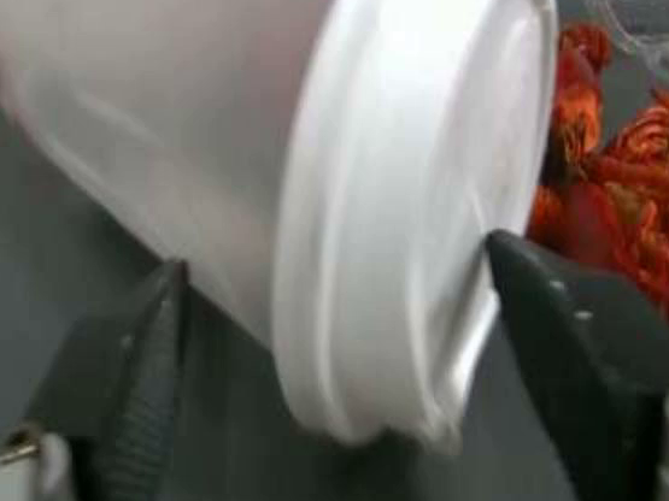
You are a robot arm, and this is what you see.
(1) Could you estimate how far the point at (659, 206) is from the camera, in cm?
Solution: 17.5 cm
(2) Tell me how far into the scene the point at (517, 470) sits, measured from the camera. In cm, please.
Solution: 14.6 cm
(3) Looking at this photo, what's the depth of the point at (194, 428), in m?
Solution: 0.138 m
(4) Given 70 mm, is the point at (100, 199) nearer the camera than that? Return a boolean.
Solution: false
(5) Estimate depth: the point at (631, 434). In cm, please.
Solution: 8.5 cm
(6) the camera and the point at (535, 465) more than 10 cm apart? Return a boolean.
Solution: true
